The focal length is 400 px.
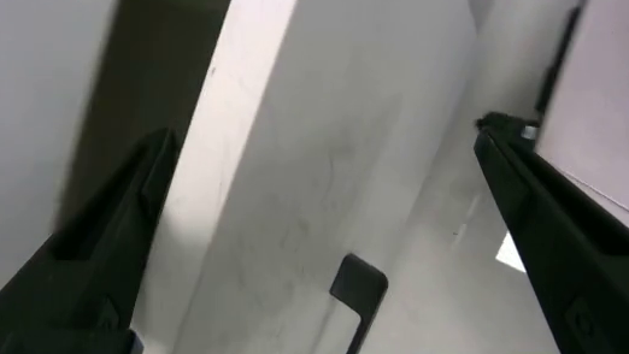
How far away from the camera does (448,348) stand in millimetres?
537

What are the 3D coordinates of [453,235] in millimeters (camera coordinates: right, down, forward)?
(189, 80, 541)

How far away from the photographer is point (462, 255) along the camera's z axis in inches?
21.09

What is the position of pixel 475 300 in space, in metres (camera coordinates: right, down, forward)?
(0.212, 0.163, 0.527)

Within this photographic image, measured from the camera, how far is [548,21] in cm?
50.7

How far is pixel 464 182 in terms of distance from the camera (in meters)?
0.54

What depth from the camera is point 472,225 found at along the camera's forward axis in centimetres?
53.3

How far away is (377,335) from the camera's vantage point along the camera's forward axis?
0.58m

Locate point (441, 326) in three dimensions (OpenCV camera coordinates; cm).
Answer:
(17.3, 20.4, 54.2)

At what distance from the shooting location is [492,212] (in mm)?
525

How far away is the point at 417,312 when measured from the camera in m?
0.56

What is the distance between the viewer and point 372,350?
23.10 inches
